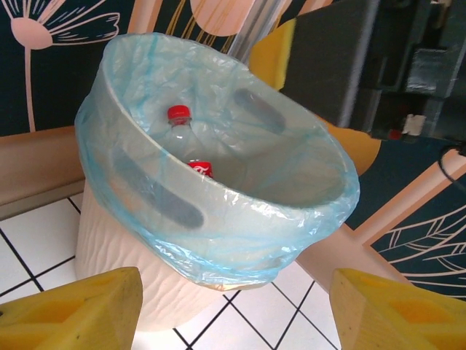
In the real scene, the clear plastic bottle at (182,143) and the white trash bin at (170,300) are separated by 20.5 centimetres, point to point.
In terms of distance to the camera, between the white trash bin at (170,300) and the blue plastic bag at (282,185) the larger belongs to the blue plastic bag.
